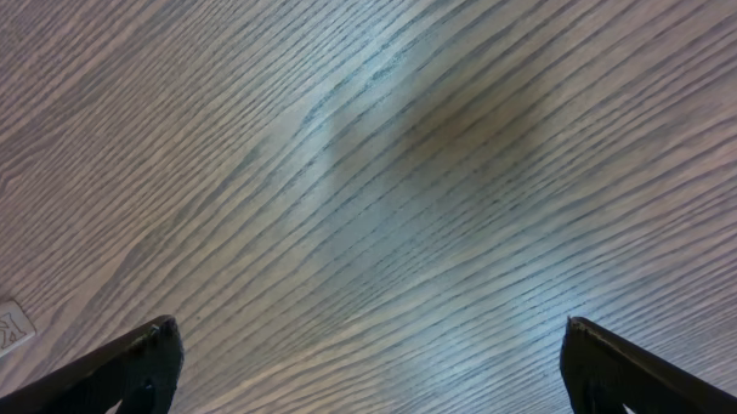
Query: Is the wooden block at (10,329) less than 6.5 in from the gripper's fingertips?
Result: no
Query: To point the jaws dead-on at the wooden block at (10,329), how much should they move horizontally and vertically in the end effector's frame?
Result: 9.8 in left and 5.0 in down
